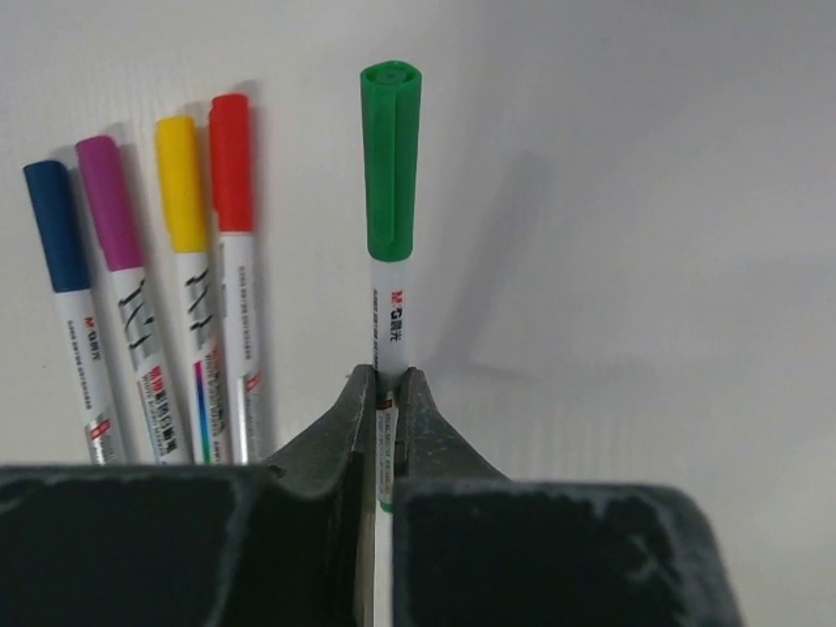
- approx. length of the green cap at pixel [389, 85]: 4 centimetres.
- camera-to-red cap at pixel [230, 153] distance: 16 centimetres.
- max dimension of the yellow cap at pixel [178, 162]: 4 centimetres.
